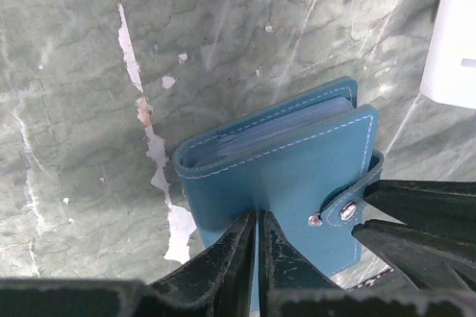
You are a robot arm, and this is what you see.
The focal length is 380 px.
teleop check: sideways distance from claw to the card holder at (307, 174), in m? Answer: right 0.012m
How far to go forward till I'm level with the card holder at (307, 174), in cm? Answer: around 1.0cm
